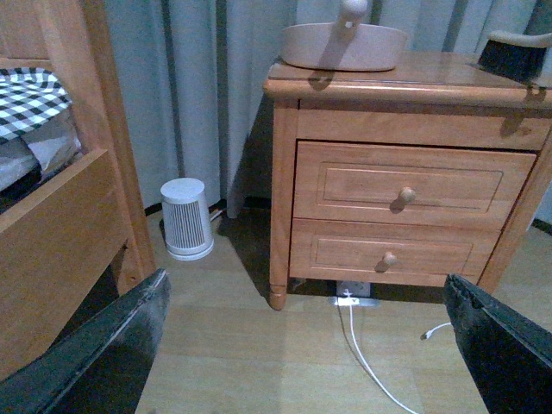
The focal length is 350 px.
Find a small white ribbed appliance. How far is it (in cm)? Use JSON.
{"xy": [187, 218], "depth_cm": 87.6}
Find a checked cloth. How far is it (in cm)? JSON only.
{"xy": [26, 96], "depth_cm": 40.0}
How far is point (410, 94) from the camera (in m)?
0.476
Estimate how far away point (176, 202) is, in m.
0.851
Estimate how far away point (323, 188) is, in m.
0.577
